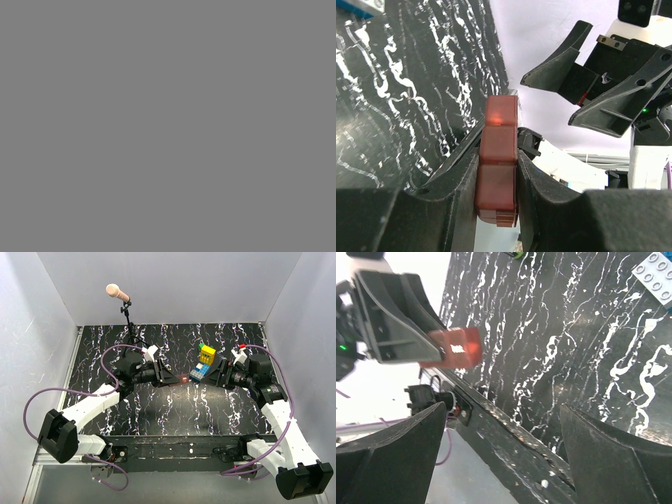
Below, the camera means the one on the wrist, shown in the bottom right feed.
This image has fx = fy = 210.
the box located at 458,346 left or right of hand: Left
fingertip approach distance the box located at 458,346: 74 millimetres
